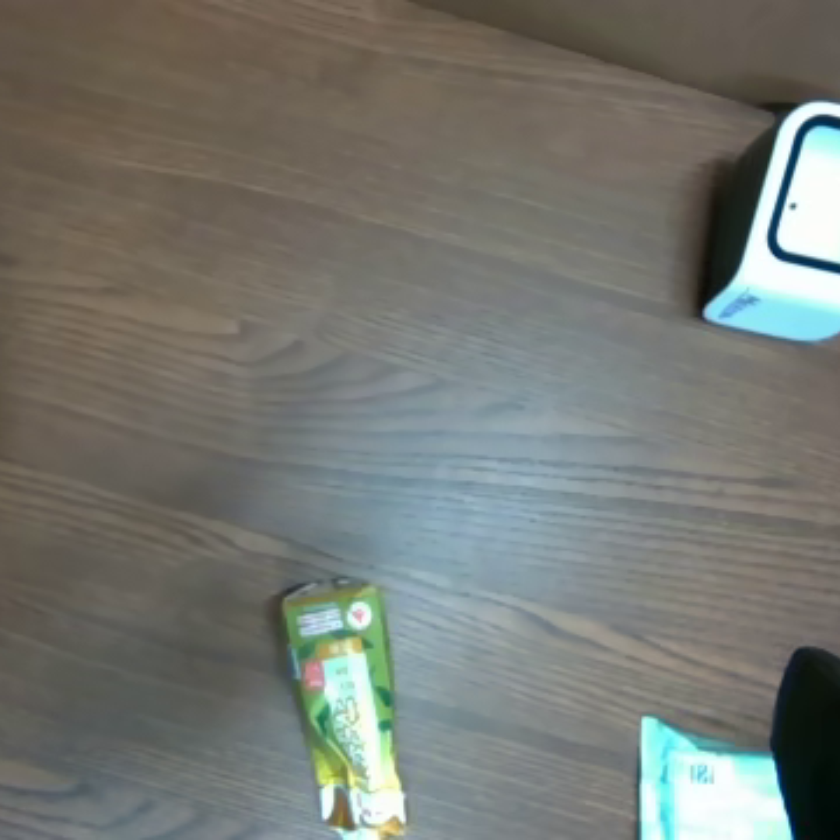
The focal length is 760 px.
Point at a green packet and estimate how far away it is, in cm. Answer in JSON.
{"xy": [332, 607], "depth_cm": 41.7}
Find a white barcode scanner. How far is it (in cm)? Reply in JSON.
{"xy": [815, 201], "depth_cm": 44.0}
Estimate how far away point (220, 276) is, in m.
0.481
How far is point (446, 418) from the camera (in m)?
0.479
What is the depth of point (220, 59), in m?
0.504
